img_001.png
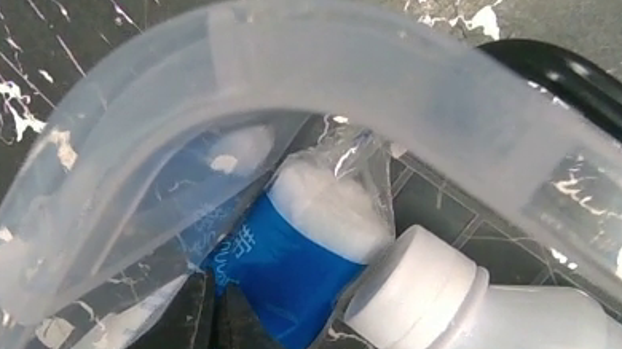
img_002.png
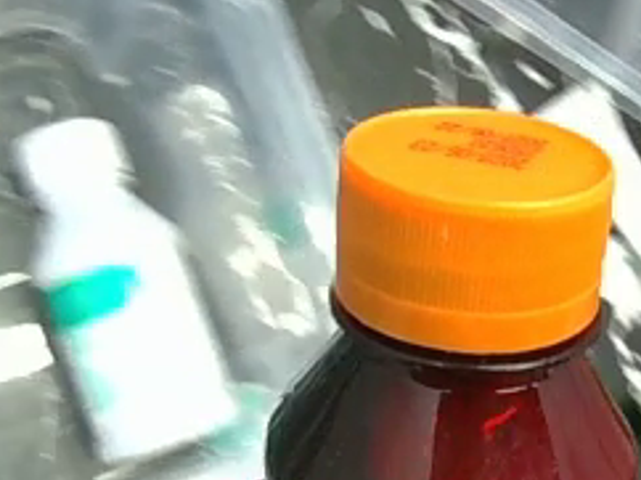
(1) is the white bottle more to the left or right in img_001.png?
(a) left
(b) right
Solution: b
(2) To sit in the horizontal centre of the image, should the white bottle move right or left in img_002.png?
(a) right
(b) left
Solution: a
